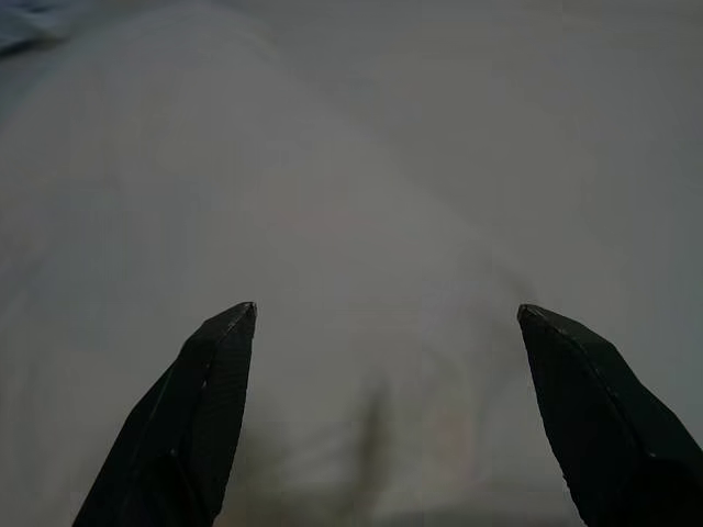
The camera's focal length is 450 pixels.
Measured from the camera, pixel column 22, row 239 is 29.1 cm away.
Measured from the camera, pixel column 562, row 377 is 8.8 cm away.
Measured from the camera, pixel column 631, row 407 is 7.1 cm away.
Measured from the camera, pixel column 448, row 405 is 23.9 cm away.
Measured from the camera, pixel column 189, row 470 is 6.9 cm away.
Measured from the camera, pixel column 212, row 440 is 7.8 cm away.
